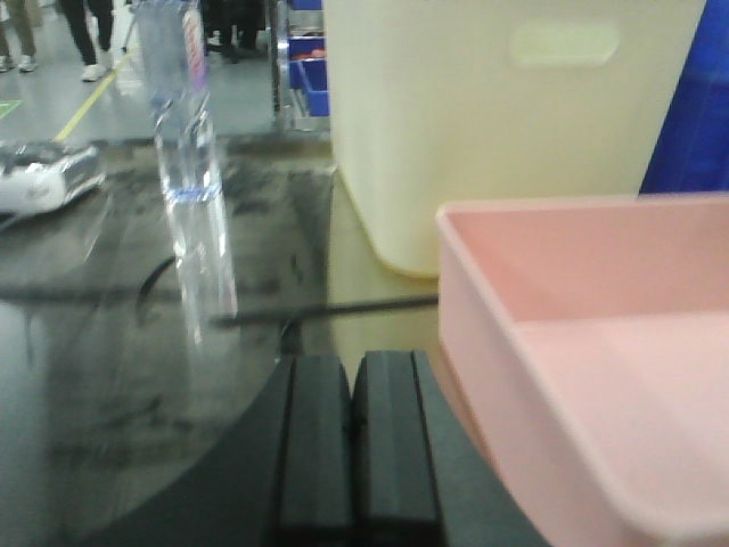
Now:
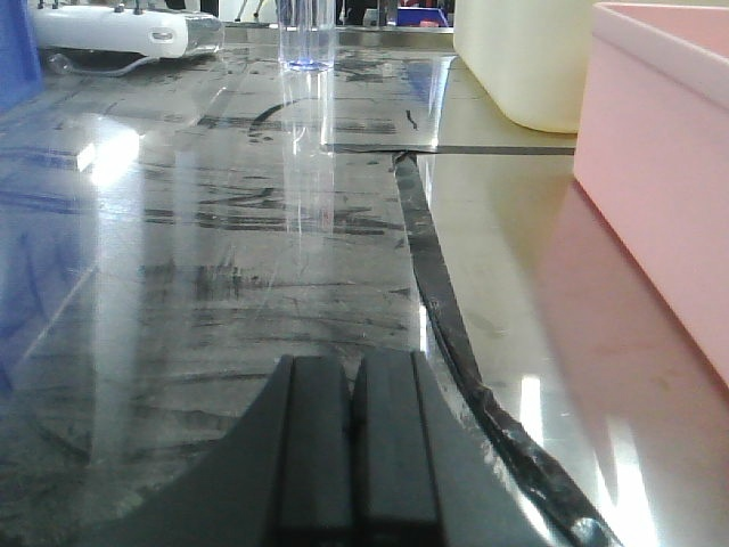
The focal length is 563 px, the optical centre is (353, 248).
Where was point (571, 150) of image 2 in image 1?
[440, 299]
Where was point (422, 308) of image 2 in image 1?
out of view
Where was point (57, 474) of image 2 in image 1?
out of view
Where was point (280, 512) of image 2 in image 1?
on the gripper
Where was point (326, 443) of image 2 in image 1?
on the gripper
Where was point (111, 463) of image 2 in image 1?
out of view
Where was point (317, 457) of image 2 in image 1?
on the gripper
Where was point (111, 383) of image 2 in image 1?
out of view
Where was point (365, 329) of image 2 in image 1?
out of view
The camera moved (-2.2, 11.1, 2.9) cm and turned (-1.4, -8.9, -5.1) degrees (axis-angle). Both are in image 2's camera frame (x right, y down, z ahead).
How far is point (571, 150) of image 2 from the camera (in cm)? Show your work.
In image 1: (440, 299)
Lens distortion: small
Without the rotation = (440, 299) rotated by (1.4, 8.9, 5.1) degrees = (528, 299)
Shift in y = 299 − 150 = 149 px
Pixels from centre = 299 − 248 = 51 px
Depth = (focal length × move down − pixels from centre × move ahead) ÷ shift = (563 × 11.1 − 51 × 2.9) ÷ 149 = (6249.3 − 147.9) ÷ 149 = 6101.4 ÷ 149 = 40.9 cm
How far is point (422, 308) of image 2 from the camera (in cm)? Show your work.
In image 1: out of view, so can't triangulate
Depth by eye ≈ 24.5 cm
